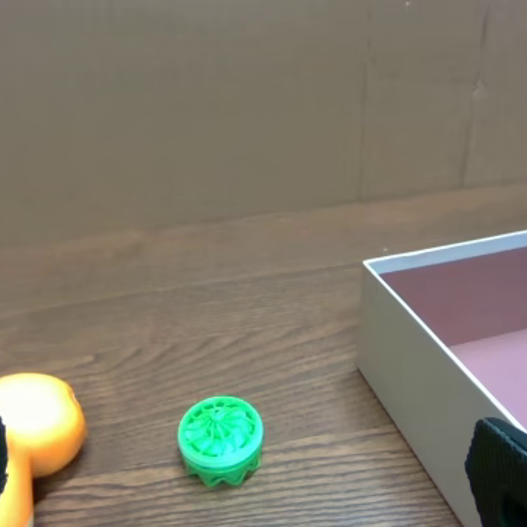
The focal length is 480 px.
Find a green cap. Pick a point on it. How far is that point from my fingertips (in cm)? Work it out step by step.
Where the fingertips would meet: at (236, 433), depth ≈ 9.5 cm
Green cap: at (220, 434), depth ≈ 28.0 cm
Forward = object depth - fingertip depth = 28.0 - 9.5 = 18.5 cm
Right of the fingertips ≈ -1.1 cm
Down from the fingertips ≈ 6.6 cm
Distance = sqrt(forward^2 + right^2 + down^2) = sqrt(18.5^2 + (-1.1)^2 + 6.6^2) = 19.7 cm
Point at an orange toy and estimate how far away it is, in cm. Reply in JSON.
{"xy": [31, 397], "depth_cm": 27.2}
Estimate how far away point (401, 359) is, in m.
0.280
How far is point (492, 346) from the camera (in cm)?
36.0
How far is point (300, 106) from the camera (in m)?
0.555
